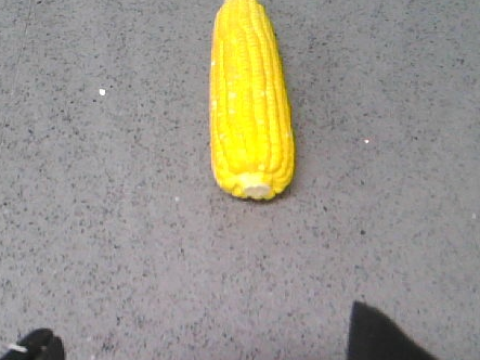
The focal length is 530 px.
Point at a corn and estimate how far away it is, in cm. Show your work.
Position in the image: (251, 145)
Edge pixels: (210, 91), (285, 91)
Span in pixels = 285 - 210 = 75 px
Physical span ≈ 4.8 cm
Depth = focal length · physical span / span in pixels = 530 · 4.8 / 75 = 33.9 cm
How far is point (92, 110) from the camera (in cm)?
38.0
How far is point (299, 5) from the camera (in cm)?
43.7
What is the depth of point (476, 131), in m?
0.377
